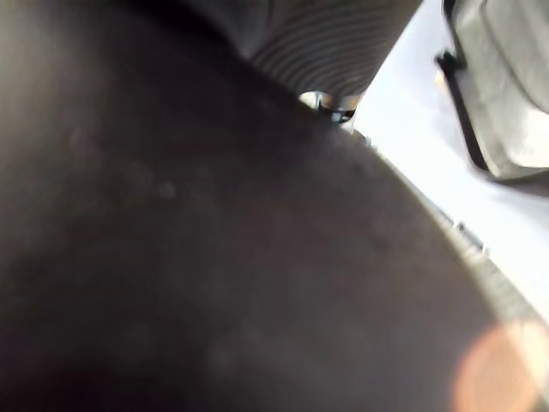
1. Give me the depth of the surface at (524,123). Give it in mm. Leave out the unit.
217
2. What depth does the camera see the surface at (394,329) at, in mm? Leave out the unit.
54
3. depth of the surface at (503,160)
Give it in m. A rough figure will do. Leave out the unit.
0.22
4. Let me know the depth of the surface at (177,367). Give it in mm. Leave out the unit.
35
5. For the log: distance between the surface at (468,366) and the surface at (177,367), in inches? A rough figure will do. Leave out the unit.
3
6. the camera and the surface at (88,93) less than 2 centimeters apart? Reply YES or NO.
NO
